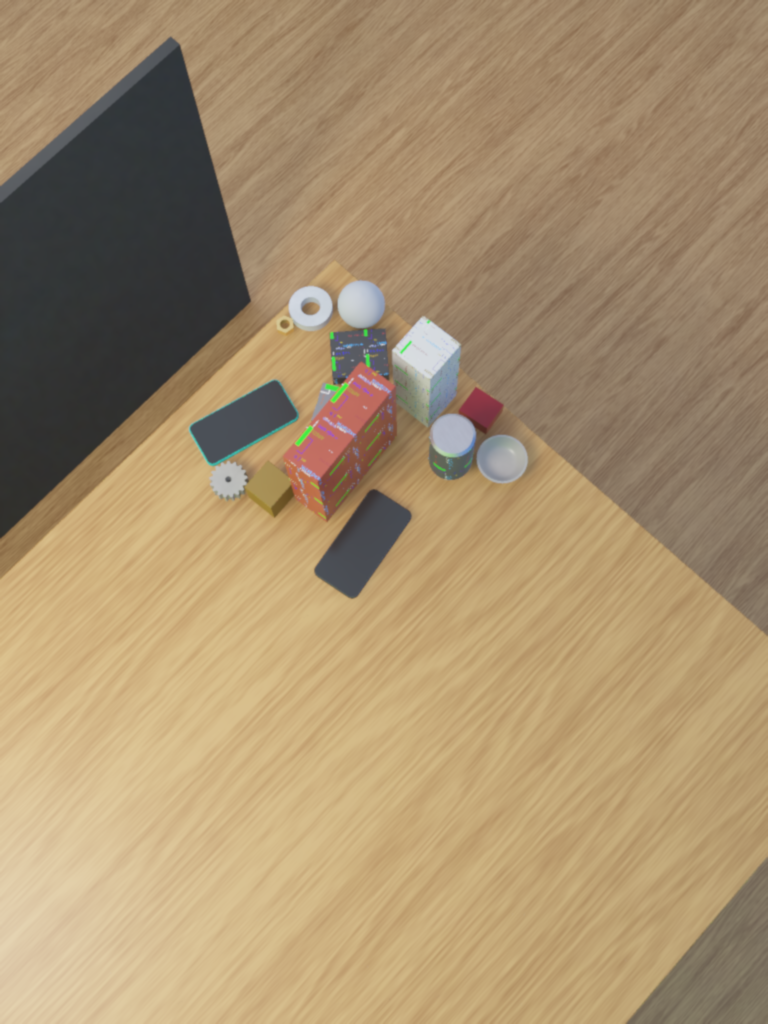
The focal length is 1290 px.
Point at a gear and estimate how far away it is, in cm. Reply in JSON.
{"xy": [226, 486], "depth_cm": 194.1}
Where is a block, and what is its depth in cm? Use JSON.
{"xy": [270, 489], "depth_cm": 190.2}
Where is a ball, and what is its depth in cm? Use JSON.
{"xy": [361, 304], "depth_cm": 196.6}
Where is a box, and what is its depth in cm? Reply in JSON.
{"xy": [357, 351], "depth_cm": 199.1}
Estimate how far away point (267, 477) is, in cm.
190.7
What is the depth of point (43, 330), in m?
2.155
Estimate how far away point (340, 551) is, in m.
1.926
